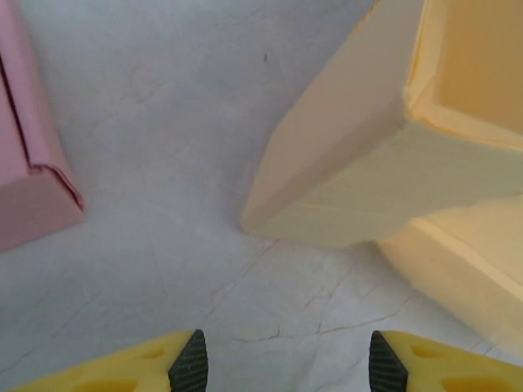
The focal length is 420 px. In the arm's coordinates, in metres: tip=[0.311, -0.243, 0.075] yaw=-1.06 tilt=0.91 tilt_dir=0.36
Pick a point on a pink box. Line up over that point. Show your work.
Pink box: at (15, 193)
Where the gripper would land: (256, 366)
Error right in the image ≈ -0.072 m
Error up in the image ≈ 0.041 m
Image right, in the arm's axes = (cos(yaw), sin(yaw)) = (cos(-1.06), sin(-1.06)) = (0.489, -0.872)
Image up, in the arm's axes = (-sin(yaw), cos(yaw)) = (0.872, 0.489)
Move = error right × image right + error up × image up = -0.072 × (0.489, -0.872) + 0.041 × (0.872, 0.489) = (0.001, 0.083) m
Target = tip + move = (0.311, -0.243) + (0.001, 0.083) = (0.312, -0.160) m
Length of the move = √(0.001² + 0.083²) = 0.083 m
Lined up before the move (within 0.02 m)? 0.083 ≥ 0.02, so no
